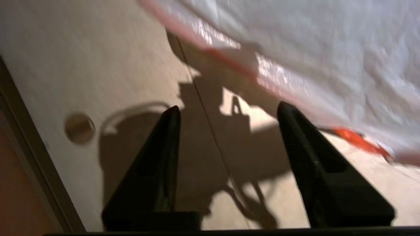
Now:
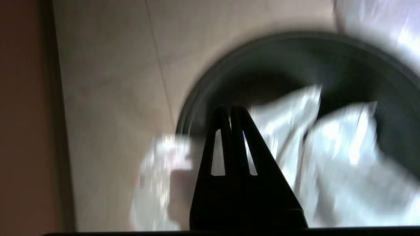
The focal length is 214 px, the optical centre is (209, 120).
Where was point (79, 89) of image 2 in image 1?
out of view
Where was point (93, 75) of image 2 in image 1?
out of view
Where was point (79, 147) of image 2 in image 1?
out of view
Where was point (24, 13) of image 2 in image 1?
out of view
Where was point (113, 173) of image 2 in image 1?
[52, 16]
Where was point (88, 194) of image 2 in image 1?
[23, 54]
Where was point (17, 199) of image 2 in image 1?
out of view
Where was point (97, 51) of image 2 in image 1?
out of view
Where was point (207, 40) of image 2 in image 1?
out of view
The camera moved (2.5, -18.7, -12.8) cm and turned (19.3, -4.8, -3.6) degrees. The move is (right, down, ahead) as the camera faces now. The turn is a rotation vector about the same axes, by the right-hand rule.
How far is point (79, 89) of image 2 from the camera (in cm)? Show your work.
Match in image 1: out of view, so can't triangulate
Estimated depth ≈ 57.2 cm
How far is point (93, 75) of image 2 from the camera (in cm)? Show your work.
Match in image 1: out of view, so can't triangulate
Estimated depth ≈ 56.9 cm
